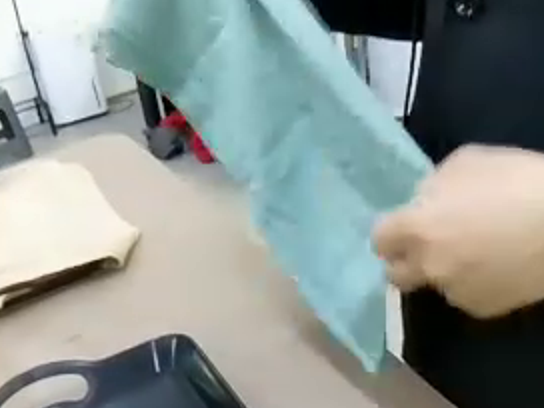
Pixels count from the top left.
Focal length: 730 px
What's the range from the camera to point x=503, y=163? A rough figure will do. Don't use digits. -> Forty-one centimetres
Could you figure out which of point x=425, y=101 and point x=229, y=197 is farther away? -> Point x=229, y=197
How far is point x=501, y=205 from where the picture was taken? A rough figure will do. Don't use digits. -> Thirty-eight centimetres
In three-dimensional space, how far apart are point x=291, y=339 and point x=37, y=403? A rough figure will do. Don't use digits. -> Twenty-four centimetres
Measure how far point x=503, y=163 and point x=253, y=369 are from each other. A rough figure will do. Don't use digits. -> Thirty-one centimetres
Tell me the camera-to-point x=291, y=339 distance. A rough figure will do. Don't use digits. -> Sixty-five centimetres
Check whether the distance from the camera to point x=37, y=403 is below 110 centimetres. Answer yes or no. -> Yes
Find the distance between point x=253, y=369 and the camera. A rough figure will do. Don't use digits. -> Sixty-three centimetres
